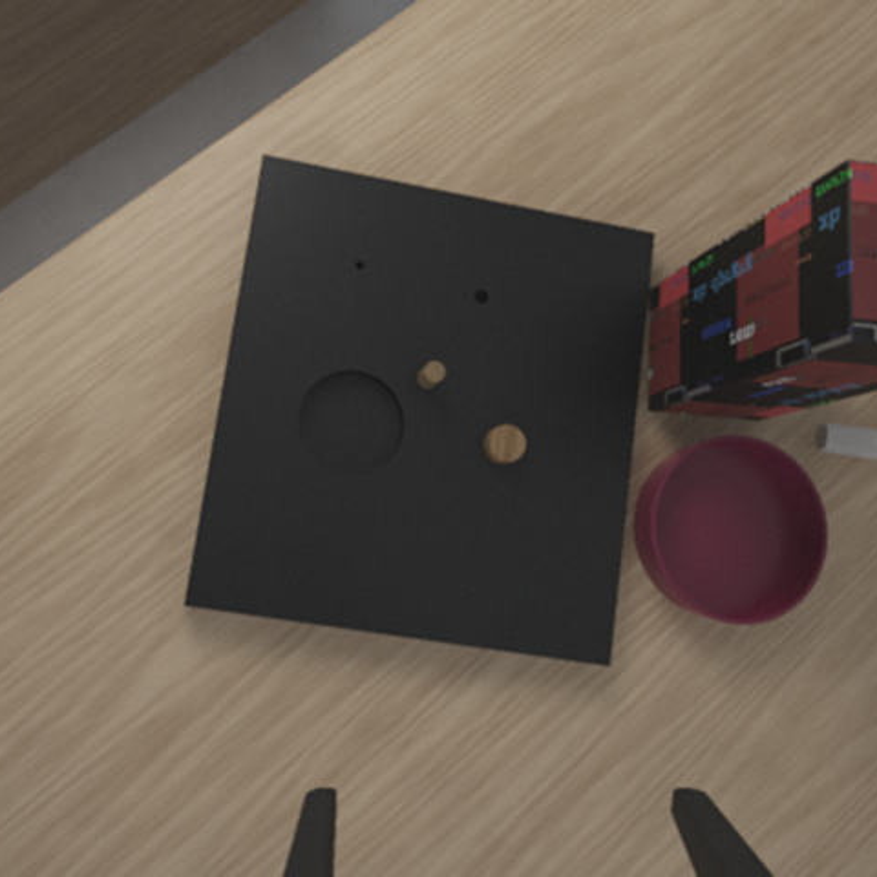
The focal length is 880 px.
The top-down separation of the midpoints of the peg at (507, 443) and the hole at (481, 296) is 0.073 metres.
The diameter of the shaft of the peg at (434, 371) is 0.010 metres.
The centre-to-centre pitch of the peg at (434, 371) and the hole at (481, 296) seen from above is 0.049 metres.
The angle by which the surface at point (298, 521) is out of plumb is 90 deg.
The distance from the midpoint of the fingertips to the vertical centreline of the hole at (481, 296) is 0.181 metres.
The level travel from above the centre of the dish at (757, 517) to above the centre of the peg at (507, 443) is 0.122 metres.
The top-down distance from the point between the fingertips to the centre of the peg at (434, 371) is 0.133 metres.
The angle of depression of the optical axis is 75 deg.
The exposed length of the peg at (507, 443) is 0.009 metres.
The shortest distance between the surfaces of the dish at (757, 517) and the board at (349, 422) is 0.010 metres.
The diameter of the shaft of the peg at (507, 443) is 0.017 metres.
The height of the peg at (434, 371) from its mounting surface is 0.016 metres.
